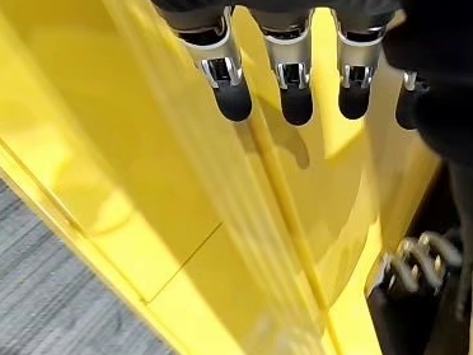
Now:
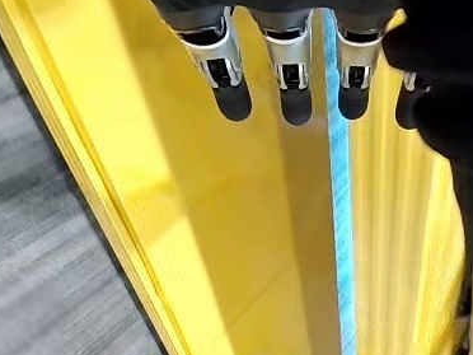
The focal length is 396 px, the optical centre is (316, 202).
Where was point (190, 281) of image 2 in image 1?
[113, 212]
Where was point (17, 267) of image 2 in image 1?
out of view
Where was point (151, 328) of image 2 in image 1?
hidden
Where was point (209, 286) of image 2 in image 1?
[141, 217]
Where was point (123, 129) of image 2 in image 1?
out of view
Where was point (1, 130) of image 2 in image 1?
out of view
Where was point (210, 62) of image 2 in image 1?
on the gripper
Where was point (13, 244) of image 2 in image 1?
out of view
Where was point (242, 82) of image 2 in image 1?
on the gripper
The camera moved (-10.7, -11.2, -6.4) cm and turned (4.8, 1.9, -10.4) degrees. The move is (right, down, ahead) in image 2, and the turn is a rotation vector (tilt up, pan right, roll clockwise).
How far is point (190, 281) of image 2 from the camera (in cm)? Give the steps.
Same point in image 1: (113, 212)
Lens distortion: small
Corrected for the turn = (113, 212) rotated by (-4.8, -1.9, 10.4) degrees = (94, 207)
Disparity in x = 94 − 190 = -96 px
Pixels from centre = 94 − 316 = -222 px
Depth = (focal length × move right − pixels from centre × move ahead) / disparity = (396 × (-10.7) − (-222) × (-6.4)) / (-96) = (-4237.2 − 1420.8) / (-96) = -5658 / (-96) = 58.9 cm
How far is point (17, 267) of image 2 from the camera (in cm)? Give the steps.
Same point in image 1: out of view, so can't triangulate
Estimated depth ≈ 57.2 cm
